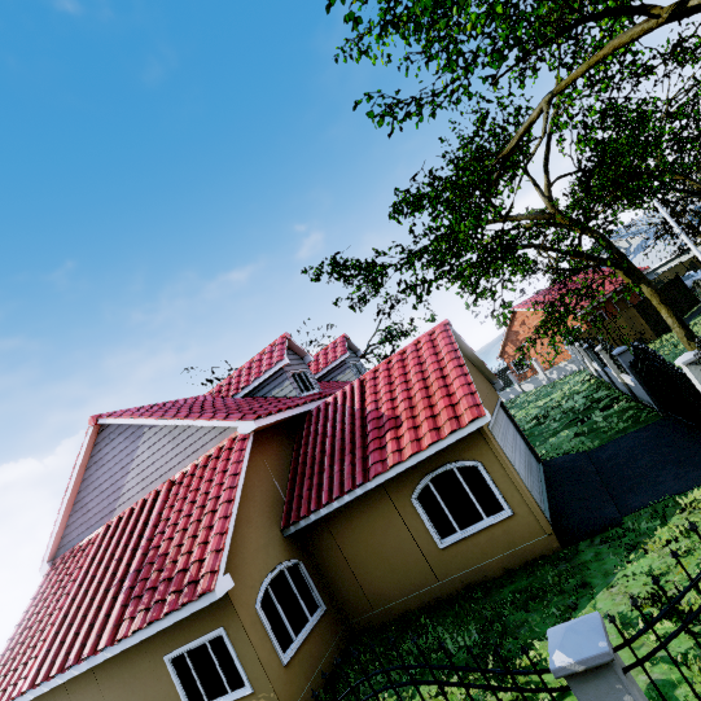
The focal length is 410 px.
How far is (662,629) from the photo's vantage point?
5.68 m

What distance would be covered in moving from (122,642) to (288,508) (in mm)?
4479

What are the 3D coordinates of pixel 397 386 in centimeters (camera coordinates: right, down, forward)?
(139, 107, 1208)

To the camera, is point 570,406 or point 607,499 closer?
point 607,499

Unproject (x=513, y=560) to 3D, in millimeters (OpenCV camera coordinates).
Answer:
(3756, 4813, 9463)

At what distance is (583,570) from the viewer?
7.82m

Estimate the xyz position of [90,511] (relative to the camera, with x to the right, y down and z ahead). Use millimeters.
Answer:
(-9124, 5659, 15026)

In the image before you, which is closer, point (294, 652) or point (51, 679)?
point (294, 652)

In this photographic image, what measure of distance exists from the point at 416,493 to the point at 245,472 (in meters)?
4.64

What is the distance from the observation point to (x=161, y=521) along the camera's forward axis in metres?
11.8

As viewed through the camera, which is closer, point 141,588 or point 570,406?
point 141,588

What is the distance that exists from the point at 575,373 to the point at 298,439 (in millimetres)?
24840

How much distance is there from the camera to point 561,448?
15.8 m

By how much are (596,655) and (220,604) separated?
8406mm

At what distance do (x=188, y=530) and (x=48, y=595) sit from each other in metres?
7.63

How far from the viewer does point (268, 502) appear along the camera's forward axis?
11511 millimetres

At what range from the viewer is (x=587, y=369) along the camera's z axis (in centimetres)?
2695

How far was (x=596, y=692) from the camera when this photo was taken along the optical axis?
284 centimetres

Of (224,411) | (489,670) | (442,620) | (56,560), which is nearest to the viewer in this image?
(489,670)

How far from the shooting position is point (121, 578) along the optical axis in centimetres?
1128

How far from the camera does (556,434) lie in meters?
18.5

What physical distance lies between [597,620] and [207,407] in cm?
1295

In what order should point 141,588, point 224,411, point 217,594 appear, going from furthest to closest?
1. point 224,411
2. point 141,588
3. point 217,594
